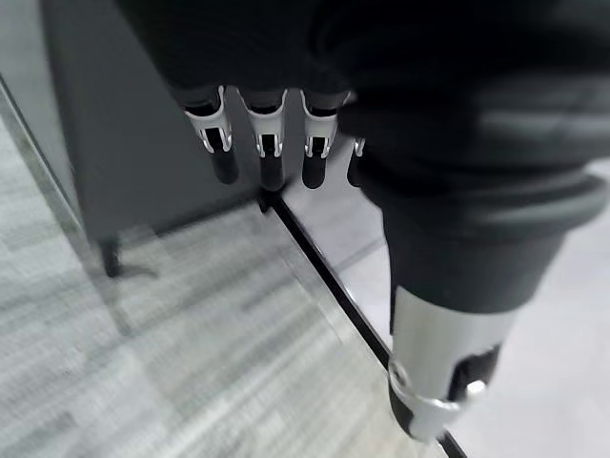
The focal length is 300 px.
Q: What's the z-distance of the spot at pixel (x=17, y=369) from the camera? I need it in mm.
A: It's about 448 mm away.
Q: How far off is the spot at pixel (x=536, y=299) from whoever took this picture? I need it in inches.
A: Somewhere near 18.4 in.
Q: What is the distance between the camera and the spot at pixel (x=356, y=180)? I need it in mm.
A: 69 mm, roughly.
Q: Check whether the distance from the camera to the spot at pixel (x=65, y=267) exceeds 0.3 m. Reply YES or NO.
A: YES
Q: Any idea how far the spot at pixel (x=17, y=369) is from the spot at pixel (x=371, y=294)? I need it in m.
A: Around 0.643 m.
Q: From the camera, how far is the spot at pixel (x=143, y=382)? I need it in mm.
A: That's 517 mm.
